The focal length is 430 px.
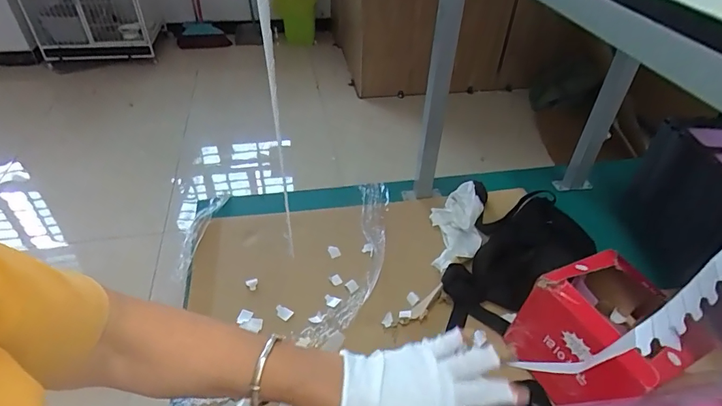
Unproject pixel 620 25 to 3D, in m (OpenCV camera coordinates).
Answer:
(0.179, -0.123, 0.297)

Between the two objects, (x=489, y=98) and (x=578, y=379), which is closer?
(x=578, y=379)

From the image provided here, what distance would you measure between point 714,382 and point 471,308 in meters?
0.288

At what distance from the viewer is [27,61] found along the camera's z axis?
2265 millimetres

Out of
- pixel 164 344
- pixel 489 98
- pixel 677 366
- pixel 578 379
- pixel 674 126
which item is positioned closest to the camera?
pixel 164 344

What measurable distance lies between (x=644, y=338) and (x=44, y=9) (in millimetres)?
2655

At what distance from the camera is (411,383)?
374 millimetres

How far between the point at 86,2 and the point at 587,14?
8.114 ft

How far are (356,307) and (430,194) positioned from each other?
0.307m

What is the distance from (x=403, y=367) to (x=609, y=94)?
0.635m

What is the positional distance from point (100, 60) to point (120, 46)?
135mm

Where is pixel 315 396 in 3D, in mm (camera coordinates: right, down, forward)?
(-37, 159, 353)

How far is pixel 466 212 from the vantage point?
0.776m

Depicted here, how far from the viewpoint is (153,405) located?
52.7 centimetres

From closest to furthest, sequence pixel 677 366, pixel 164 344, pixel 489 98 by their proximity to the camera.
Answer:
pixel 164 344 → pixel 677 366 → pixel 489 98

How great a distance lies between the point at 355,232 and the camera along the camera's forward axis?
0.774m

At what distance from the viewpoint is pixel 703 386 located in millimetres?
454

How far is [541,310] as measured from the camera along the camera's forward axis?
526mm

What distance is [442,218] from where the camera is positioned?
77.5 cm

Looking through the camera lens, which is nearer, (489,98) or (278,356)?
(278,356)

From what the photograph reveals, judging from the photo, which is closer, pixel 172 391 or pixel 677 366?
pixel 172 391

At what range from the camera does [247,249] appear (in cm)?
76.9

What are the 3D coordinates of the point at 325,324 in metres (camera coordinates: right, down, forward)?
(-0.052, 0.178, 0.628)
